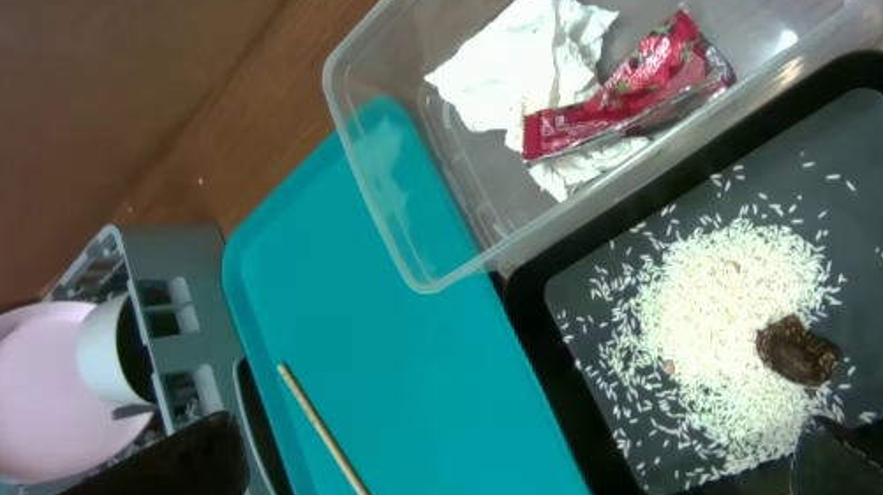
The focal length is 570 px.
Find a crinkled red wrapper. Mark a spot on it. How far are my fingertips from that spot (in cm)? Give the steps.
Where the fingertips would meet: at (515, 445), depth ≈ 9.5 cm
Crinkled red wrapper: at (675, 67), depth ≈ 35.1 cm
Forward = object depth - fingertip depth = 35.1 - 9.5 = 25.6 cm
Right of the fingertips ≈ 9.8 cm
Down from the fingertips ≈ -13.8 cm
Straight-line distance = √(forward² + right² + down²) = √(25.6² + 9.8² + (-13.8)²) = 30.7 cm
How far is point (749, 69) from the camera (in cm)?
34.4
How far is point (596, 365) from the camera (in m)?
0.398
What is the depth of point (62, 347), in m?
0.607
